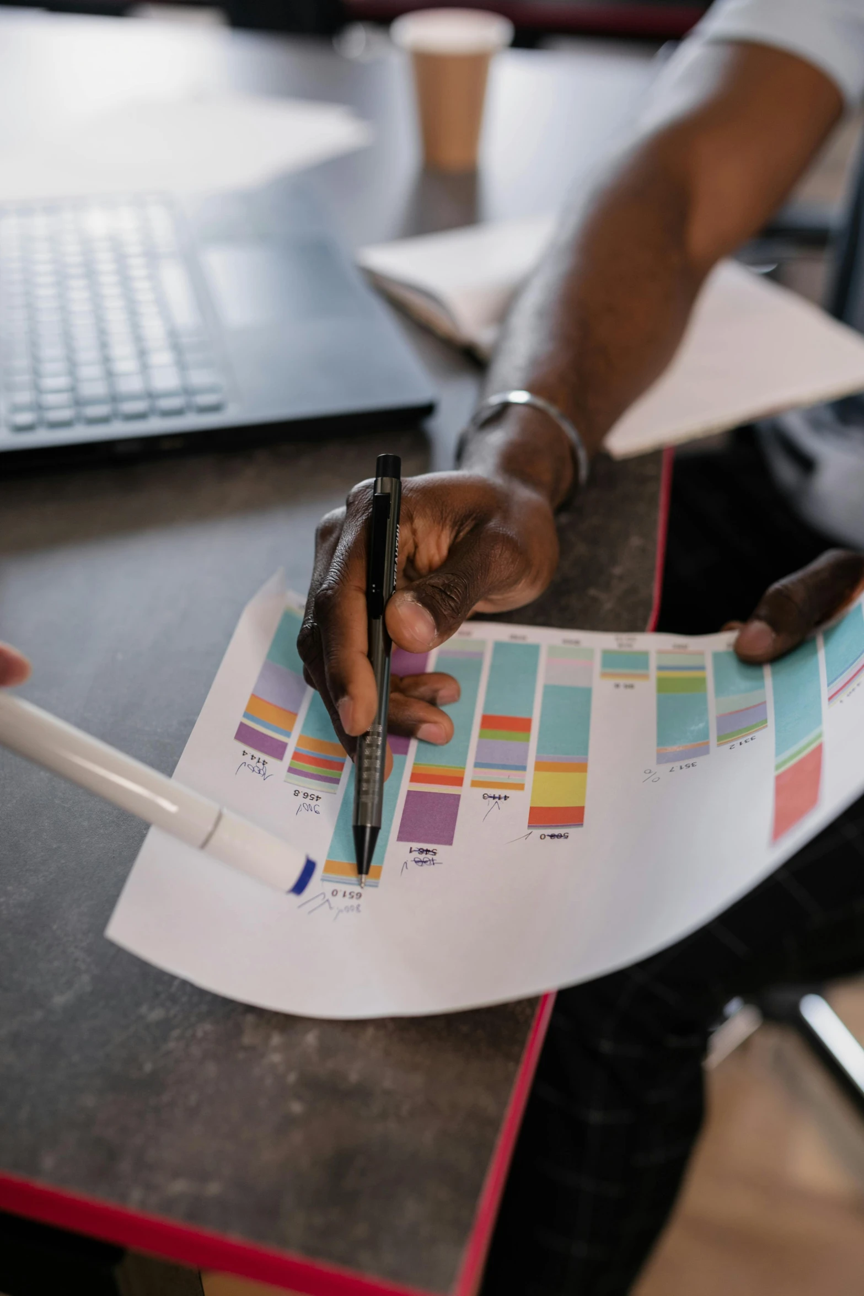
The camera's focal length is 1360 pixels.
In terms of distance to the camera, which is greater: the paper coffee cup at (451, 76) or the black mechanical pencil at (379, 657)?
paper coffee cup
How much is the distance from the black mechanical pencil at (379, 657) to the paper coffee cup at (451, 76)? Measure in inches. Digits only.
19.6
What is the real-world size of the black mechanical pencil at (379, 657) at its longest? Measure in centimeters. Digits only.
15.0
